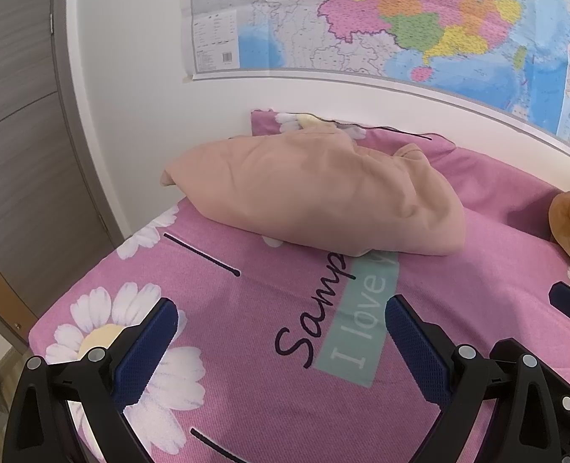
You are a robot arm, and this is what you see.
The photo places pixel (99, 330) at a depth of 201 mm.
A straight line from the rumpled peach garment at (318, 195) to the pink daisy-printed bedspread at (263, 380) would be 184 mm long.
A string stretched from the mint-green printed strip at (365, 316) to pixel (420, 30) would measure 405 mm.
